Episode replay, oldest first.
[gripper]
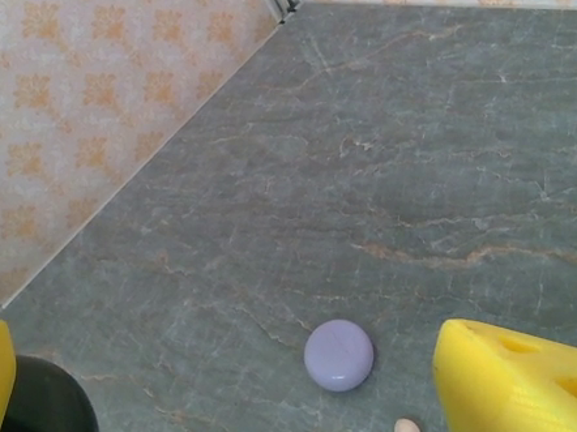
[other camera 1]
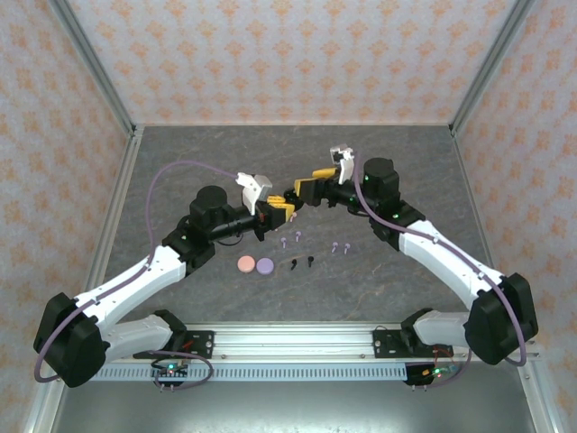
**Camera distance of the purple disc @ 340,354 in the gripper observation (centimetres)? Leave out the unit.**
35.2

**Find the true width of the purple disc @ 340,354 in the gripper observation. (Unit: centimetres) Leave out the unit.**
4.8

